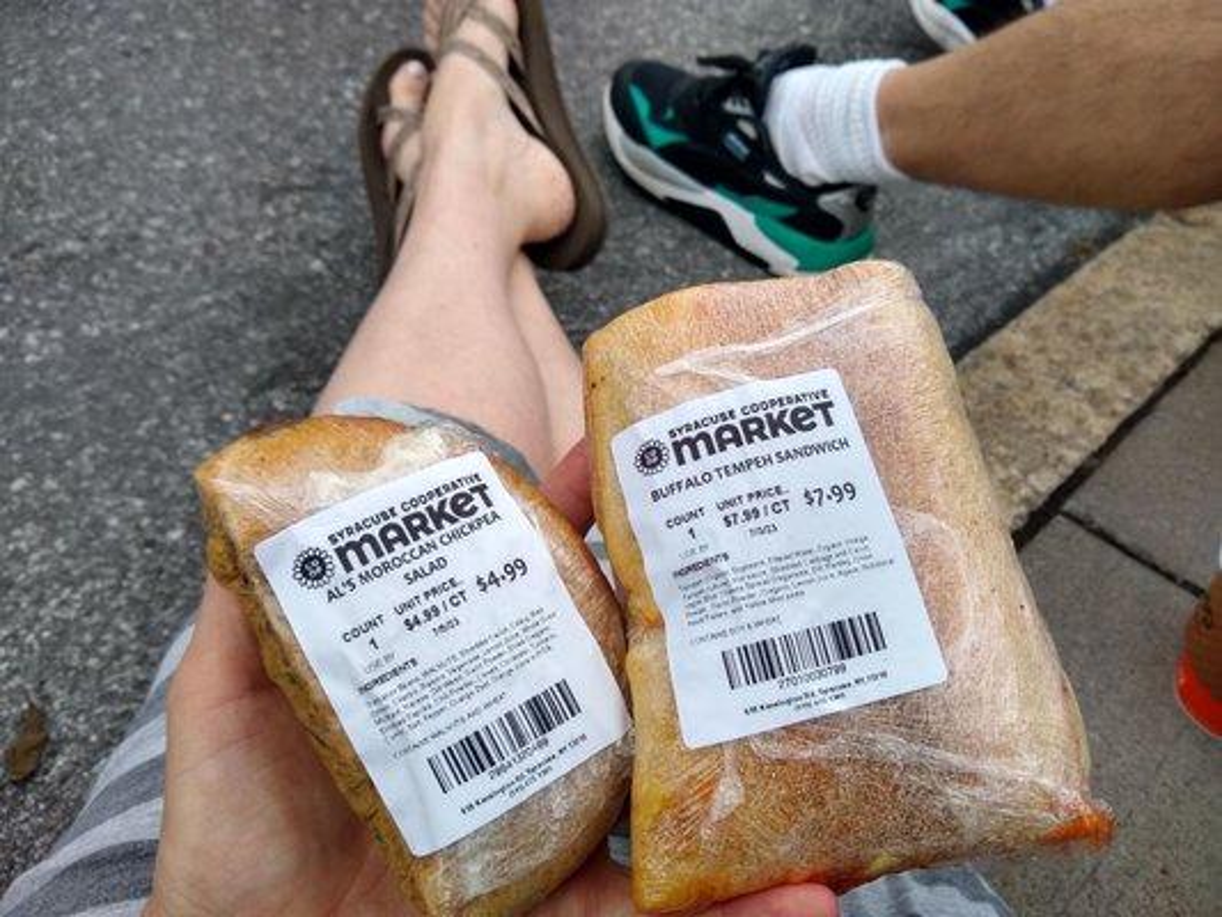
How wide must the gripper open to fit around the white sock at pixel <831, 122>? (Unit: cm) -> 10.3 cm.
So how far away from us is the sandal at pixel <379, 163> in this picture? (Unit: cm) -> 130.0 cm.
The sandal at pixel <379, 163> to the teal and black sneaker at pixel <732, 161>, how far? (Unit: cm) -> 28.5 cm.
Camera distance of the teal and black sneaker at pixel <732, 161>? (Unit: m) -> 1.378 m.
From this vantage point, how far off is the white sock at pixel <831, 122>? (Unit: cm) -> 131.4 cm.
